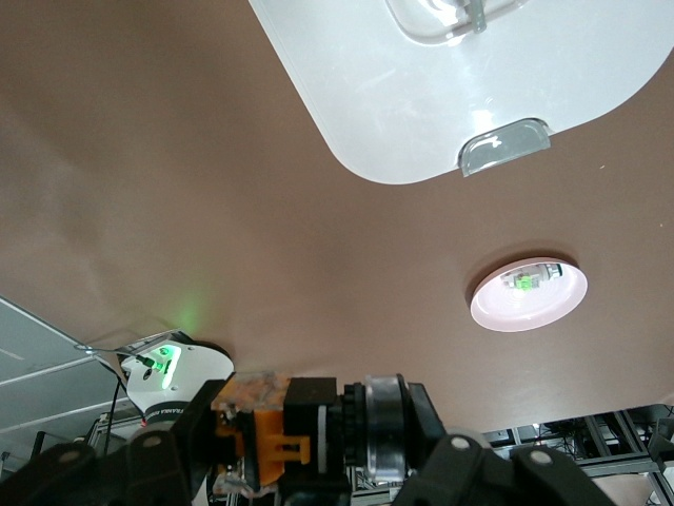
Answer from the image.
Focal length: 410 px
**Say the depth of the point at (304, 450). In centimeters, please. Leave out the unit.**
12.4

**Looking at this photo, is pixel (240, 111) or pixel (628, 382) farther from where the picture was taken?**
pixel (628, 382)

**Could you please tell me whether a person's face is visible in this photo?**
No, there isn't one.

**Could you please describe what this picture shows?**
A brown surface holds a small round pinkish dish with a small clear and green item inside, part of a large white tray-like object, and a white device with green lights, with black and orange gripper parts along the bottom edge.

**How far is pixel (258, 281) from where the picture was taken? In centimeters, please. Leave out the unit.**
63.9

